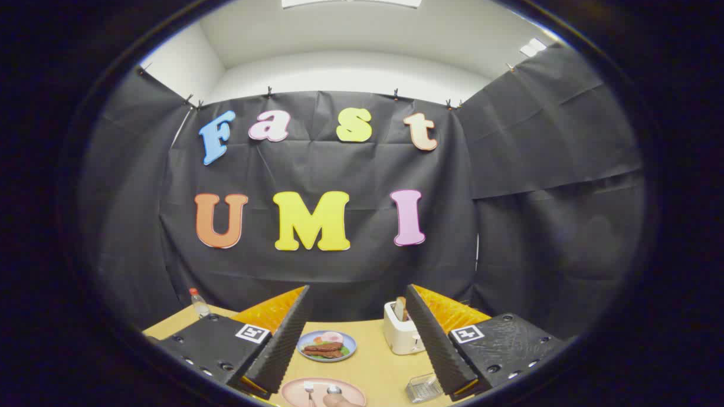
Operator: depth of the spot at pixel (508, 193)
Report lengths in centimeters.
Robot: It's about 65.9 centimeters away.
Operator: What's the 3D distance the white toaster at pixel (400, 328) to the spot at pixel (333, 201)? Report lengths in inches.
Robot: Close to 24.3 inches.
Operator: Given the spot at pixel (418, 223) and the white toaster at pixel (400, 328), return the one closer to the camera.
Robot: That would be the white toaster at pixel (400, 328).
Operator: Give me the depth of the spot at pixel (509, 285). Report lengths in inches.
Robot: Close to 23.5 inches.
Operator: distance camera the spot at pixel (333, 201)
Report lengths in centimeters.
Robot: It's 81.2 centimeters away.
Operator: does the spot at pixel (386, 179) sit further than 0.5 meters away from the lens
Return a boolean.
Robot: true
